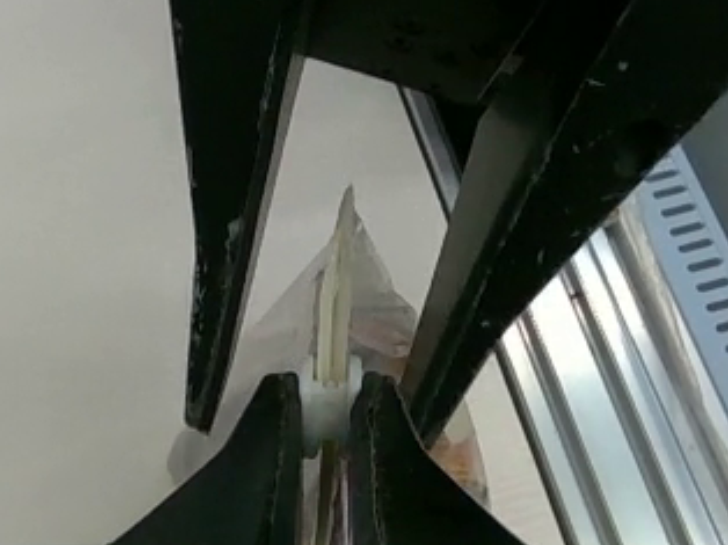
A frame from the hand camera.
The real-world distance between the point at 696,140 and the point at 202,200 is approximately 41.0 cm.
The real-world distance between the point at 652,263 and the point at 98,267 is approximately 27.8 cm.
The real-world distance between the point at 35,444 and the point at 483,291 is approximately 32.1 cm.
From the viewpoint, the point at 652,263 is farther than the point at 202,200 by approximately 31.8 cm.
From the lens, the point at 638,411 is about 43.2 cm away.
